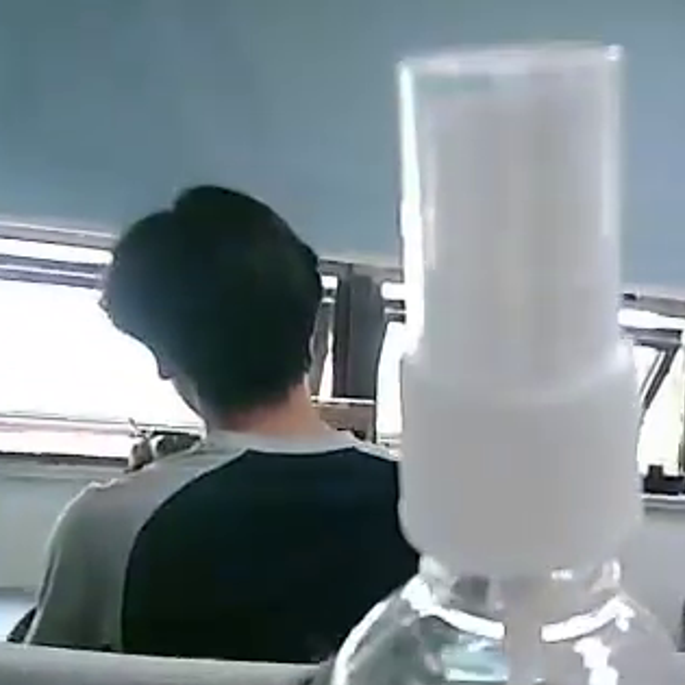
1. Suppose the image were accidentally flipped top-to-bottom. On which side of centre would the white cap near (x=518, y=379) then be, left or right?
right
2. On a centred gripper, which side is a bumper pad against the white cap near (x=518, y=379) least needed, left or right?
left
